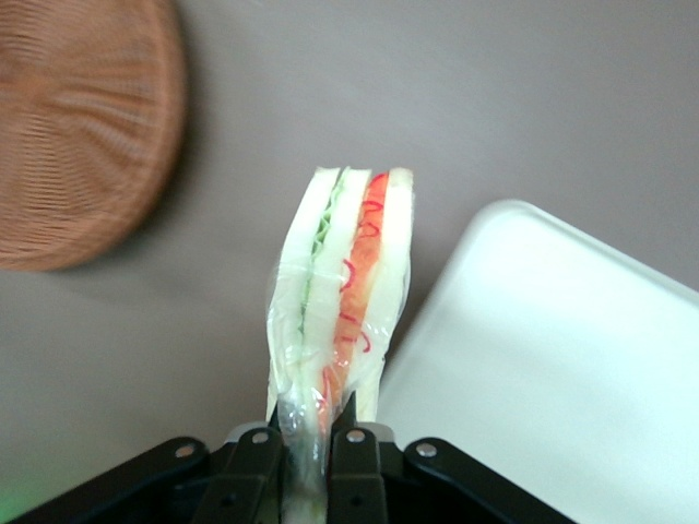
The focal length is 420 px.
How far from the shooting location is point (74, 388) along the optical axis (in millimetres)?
420

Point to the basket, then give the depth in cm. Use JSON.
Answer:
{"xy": [82, 132], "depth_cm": 35.4}

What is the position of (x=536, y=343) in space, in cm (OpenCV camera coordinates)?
(15.3, 6.3, 35.1)

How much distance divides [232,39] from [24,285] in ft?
1.000

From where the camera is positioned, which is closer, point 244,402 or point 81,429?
point 244,402

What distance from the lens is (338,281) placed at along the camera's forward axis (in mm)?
161

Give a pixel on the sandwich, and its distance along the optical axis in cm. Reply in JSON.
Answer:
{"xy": [344, 284], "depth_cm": 16.1}

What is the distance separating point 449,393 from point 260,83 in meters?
0.306

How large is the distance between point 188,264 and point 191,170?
8.3cm

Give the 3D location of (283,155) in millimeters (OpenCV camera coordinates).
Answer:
(-57, -93, 352)

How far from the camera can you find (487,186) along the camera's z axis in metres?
0.336

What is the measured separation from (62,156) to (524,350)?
16.74 inches

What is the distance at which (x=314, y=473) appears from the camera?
0.130 m

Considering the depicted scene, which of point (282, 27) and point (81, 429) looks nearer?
point (282, 27)

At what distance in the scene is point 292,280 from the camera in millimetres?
161

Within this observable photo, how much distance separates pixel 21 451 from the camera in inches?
17.41

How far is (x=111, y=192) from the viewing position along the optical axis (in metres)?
0.356

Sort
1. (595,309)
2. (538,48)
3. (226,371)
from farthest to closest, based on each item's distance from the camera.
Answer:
(226,371)
(595,309)
(538,48)

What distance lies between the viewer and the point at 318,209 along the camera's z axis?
181 mm
